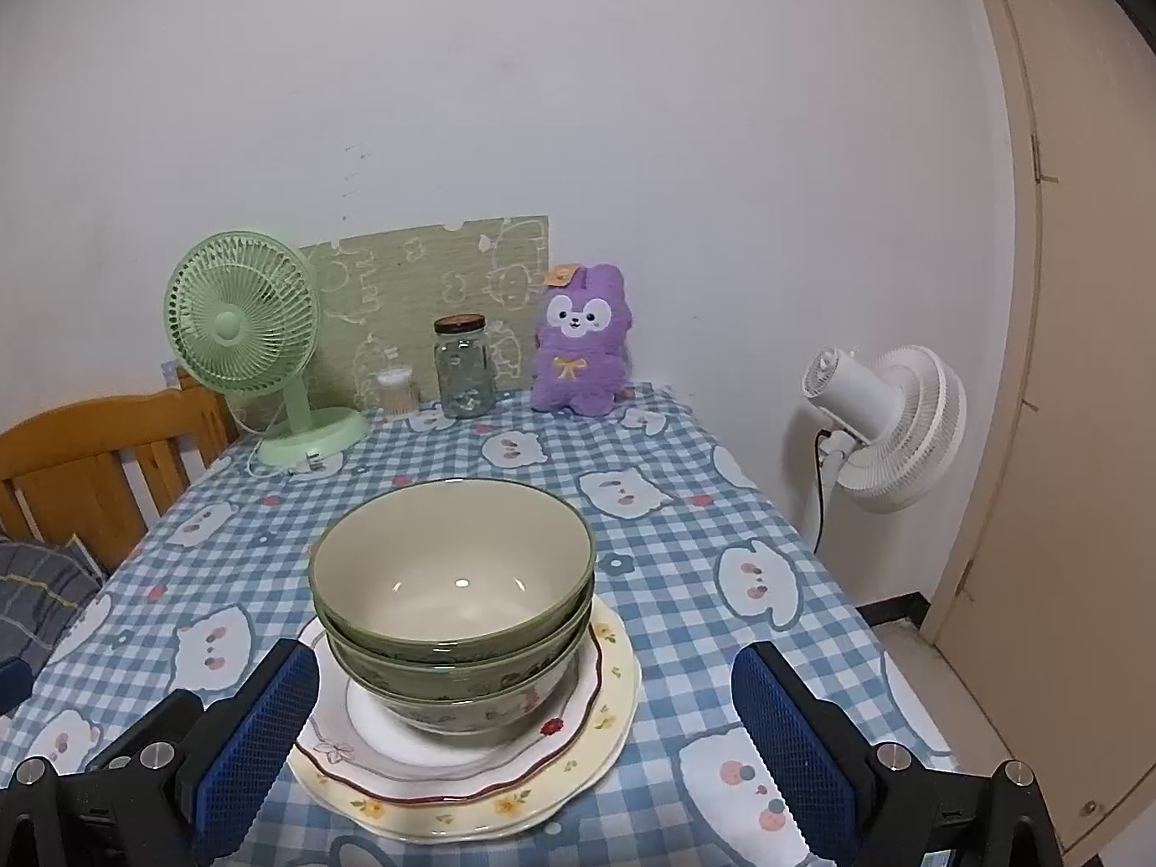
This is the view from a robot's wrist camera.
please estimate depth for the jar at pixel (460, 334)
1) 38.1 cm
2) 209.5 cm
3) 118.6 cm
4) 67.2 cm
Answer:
4) 67.2 cm
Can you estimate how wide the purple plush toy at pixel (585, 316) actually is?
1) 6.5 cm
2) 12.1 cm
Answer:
2) 12.1 cm
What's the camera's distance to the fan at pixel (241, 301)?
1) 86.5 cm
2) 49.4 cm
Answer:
2) 49.4 cm
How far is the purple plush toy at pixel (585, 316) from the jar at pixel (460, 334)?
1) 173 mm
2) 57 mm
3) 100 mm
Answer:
1) 173 mm
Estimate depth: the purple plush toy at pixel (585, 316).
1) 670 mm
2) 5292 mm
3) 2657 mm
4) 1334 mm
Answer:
1) 670 mm
